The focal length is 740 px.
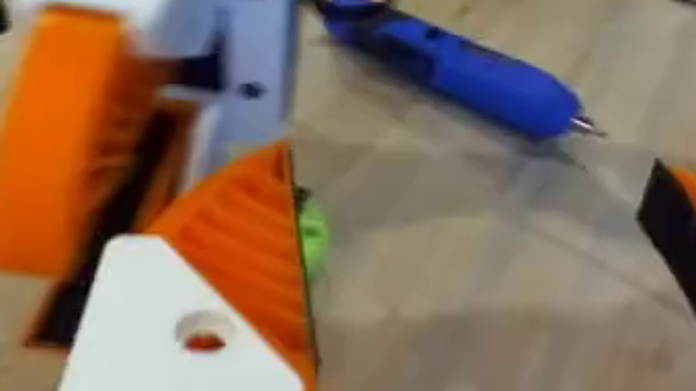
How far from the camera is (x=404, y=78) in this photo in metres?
0.57

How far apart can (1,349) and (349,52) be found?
35.8 cm

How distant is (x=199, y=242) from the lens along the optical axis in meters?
0.13

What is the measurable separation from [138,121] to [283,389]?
0.345 feet

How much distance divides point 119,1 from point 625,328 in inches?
13.02

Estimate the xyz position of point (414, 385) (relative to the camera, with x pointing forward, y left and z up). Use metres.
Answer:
(0.344, -0.029, -0.085)

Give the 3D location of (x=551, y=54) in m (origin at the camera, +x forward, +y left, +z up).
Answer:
(0.665, -0.179, 0.125)

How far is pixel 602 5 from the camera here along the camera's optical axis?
0.78 m

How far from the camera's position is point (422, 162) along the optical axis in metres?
0.49

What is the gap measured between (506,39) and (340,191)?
30.3cm

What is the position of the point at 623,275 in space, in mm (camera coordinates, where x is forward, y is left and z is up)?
(439, -156, -45)

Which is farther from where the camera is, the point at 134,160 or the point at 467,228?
the point at 467,228

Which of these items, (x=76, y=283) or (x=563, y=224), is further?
(x=563, y=224)

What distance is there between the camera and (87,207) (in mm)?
157

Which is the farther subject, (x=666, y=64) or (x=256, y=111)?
(x=666, y=64)

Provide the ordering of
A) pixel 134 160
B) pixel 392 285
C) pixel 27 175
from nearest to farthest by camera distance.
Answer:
pixel 27 175
pixel 134 160
pixel 392 285

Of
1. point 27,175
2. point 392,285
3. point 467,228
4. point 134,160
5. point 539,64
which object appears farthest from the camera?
point 539,64

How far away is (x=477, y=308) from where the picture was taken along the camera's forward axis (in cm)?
39.2

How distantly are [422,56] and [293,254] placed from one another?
0.43m

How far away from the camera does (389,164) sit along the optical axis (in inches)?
18.72

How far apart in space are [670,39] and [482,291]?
473 mm

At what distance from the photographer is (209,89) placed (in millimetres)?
223

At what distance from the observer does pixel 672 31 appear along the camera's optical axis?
2.512 ft
